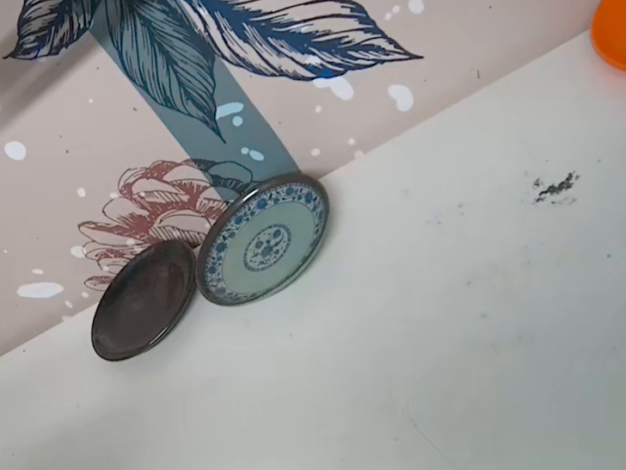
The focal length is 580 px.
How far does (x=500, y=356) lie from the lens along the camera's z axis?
0.402 meters

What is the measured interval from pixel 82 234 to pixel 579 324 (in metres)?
0.498

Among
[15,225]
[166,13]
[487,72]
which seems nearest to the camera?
[166,13]

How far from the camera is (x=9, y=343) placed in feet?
2.447

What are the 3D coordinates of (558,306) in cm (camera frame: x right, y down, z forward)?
(14.3, 4.3, 40.6)

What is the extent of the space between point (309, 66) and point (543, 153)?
0.674 ft

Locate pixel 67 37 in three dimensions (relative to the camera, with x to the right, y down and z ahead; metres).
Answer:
(-0.229, -0.173, 0.513)

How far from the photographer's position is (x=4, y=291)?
2.257ft

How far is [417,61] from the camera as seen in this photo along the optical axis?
22.48 inches

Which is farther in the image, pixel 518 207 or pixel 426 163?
pixel 426 163

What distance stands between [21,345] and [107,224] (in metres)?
0.238

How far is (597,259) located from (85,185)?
46.7 centimetres

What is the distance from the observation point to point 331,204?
576mm

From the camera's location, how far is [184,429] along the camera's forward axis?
1.598 ft

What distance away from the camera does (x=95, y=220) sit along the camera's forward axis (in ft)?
2.099

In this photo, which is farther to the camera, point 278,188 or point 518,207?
point 278,188

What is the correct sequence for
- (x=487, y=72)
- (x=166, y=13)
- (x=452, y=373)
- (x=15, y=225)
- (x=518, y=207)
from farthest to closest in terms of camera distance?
1. (x=15, y=225)
2. (x=487, y=72)
3. (x=166, y=13)
4. (x=518, y=207)
5. (x=452, y=373)

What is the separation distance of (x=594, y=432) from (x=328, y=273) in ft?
0.751

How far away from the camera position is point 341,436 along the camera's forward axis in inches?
16.33

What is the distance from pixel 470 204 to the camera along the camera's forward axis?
49.4 cm

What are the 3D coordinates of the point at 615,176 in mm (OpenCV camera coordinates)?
(188, -33, 448)

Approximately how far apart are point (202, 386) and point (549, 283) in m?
0.277

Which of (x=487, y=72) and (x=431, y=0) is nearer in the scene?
(x=431, y=0)
